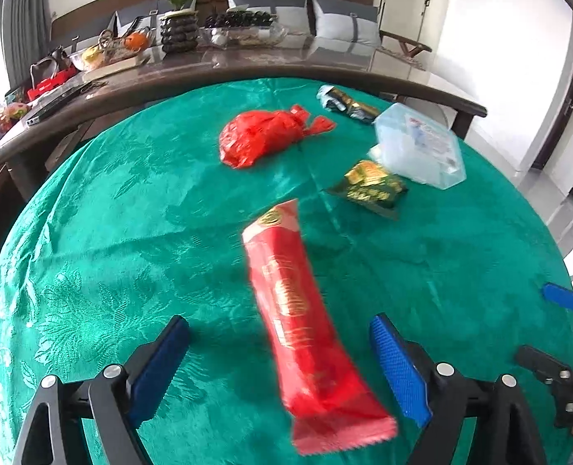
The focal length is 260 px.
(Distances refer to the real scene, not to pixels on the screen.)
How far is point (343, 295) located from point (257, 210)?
0.265 ft

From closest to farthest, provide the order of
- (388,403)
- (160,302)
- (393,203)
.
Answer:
(388,403) < (160,302) < (393,203)

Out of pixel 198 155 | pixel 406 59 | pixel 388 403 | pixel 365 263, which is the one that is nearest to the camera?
pixel 388 403

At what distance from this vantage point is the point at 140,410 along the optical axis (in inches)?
2.15

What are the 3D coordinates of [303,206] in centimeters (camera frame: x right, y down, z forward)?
(1.2, -1.9, 18.0)

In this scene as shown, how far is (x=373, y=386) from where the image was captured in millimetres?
102

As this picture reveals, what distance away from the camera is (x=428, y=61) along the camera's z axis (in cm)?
203.1

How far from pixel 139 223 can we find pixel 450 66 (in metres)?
3.020

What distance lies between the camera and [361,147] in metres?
0.250

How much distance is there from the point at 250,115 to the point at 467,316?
22.8 centimetres

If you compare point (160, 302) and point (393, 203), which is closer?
point (160, 302)

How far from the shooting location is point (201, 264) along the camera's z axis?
0.141m

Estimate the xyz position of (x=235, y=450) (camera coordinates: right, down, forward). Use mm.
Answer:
(-22, 94, 79)

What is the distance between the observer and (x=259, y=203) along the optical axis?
0.178 metres

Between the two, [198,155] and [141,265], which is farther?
[198,155]

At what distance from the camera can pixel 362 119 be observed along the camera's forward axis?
0.290 meters

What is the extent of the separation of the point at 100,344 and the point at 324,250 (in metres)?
0.144

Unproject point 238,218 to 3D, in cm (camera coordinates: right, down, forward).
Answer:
(-3.2, -0.9, 16.7)

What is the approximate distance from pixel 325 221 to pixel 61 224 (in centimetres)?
21.5

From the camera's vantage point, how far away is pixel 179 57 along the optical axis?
45.3 cm

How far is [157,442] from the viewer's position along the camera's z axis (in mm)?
75

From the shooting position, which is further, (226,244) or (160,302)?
(226,244)

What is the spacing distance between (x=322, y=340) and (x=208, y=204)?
0.406 ft
